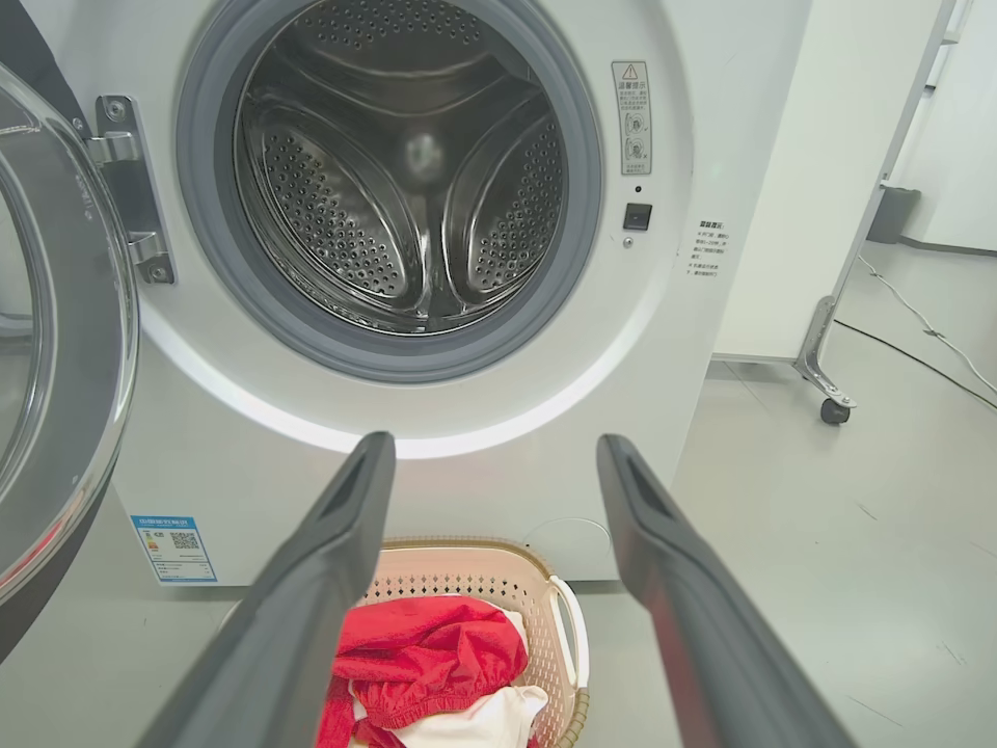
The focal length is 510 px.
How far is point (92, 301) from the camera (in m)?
0.257
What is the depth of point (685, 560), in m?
0.071
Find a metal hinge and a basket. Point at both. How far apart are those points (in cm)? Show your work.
Metal hinge: pixel (114, 149), depth ≈ 34.8 cm
Basket: pixel (488, 569), depth ≈ 51.0 cm
Gap in the image plane ≈ 43.5 cm
Depth gap = 51.0 − 34.8 = 16.2 cm
Straight-line distance = √(gap in the image plane² + depth gap²) = √(43.5² + 16.2²) = 46.4 cm
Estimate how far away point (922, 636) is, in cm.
61.9
